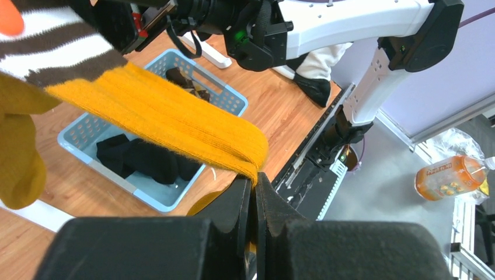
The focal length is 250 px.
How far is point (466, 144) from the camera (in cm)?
77.6
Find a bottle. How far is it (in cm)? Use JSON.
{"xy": [454, 176], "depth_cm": 67.3}
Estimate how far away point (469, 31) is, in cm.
64.3
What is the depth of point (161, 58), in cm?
51.4
